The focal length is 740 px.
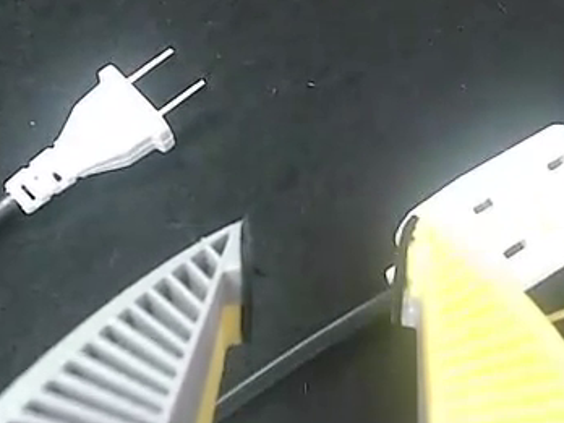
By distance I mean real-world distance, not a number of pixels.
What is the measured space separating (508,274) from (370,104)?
0.204 feet

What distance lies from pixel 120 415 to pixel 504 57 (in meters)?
0.16

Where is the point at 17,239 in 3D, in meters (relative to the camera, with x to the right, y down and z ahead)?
(-0.063, 0.006, 0.182)

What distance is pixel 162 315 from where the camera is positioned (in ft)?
0.35

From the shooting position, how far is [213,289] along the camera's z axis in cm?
11.1

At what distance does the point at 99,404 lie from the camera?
0.09m

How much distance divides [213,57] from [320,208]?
2.09 inches

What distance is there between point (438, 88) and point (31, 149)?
109 millimetres

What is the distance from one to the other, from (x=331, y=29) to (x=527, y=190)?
0.07 metres

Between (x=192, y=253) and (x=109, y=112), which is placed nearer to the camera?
(x=192, y=253)

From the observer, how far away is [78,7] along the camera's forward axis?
0.679ft

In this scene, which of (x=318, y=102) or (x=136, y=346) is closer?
(x=136, y=346)

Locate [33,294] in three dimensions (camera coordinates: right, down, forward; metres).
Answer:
(-0.057, 0.019, 0.177)

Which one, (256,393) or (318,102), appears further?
(318,102)

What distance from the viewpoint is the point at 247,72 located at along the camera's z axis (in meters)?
0.20

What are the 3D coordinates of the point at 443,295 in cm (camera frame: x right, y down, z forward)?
(2.2, 1.2, 10.2)

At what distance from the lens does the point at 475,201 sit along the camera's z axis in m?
0.17

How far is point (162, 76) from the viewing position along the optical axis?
200 millimetres

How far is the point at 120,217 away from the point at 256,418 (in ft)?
0.19

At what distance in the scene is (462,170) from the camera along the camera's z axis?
0.634ft

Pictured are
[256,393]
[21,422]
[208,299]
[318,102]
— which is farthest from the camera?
[318,102]

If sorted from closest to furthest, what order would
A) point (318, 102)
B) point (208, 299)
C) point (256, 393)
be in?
point (208, 299), point (256, 393), point (318, 102)

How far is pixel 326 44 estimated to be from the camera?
0.678 ft
